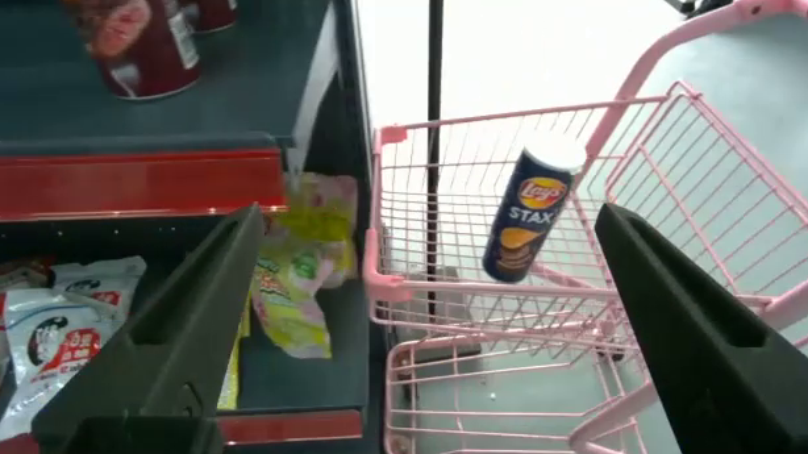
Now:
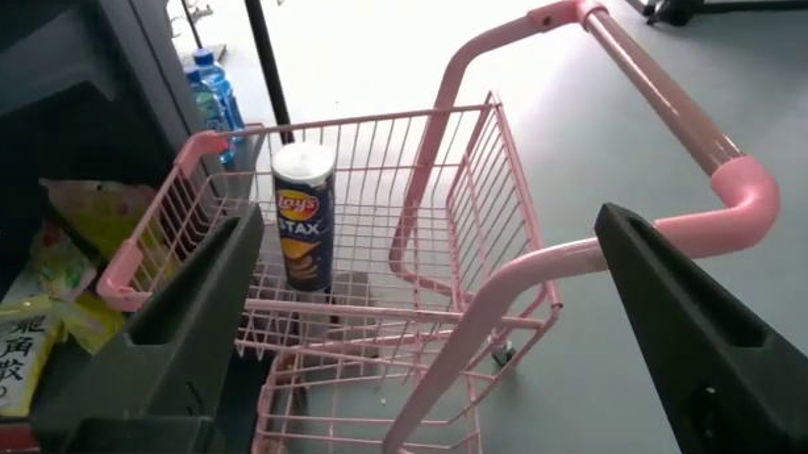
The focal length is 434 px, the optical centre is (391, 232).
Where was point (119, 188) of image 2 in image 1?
[318, 180]
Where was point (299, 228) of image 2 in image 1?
[533, 217]
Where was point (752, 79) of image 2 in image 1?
[803, 74]
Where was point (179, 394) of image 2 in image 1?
on the gripper
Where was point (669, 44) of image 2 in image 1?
[713, 40]
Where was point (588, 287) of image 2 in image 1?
hidden
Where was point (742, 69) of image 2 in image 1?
[792, 64]
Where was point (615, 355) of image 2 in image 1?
hidden
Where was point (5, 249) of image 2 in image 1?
[163, 243]
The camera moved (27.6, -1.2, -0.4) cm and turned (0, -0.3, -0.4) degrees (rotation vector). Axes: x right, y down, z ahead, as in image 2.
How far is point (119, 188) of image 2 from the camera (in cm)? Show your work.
Match in image 1: (318, 180)
Lens distortion: small
Without the rotation = (318, 180) rotated by (0, 0.3, 0.4) degrees = (321, 180)
Disparity in x = 321 − 119 = 202 px
Pixels from centre = 321 − 391 = -70 px
Depth = (focal length × move right − pixels from centre × move ahead) ÷ disparity = (434 × 27.6 − (-70) × (-0.4)) ÷ 202 = (11978.4 − 28) ÷ 202 = 11950.4 ÷ 202 = 59.2 cm
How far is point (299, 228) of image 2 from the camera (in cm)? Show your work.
Match in image 1: (533, 217)
Lens distortion: small
Without the rotation = (533, 217) rotated by (0, 0.3, 0.4) degrees = (536, 218)
Disparity in x = 536 − 299 = 237 px
Pixels from centre = 536 − 391 = 145 px
Depth = (focal length × move right − pixels from centre × move ahead) ÷ disparity = (434 × 27.6 − 145 × (-0.4)) ÷ 237 = (11978.4 − (-58)) ÷ 237 = 12036.4 ÷ 237 = 50.8 cm
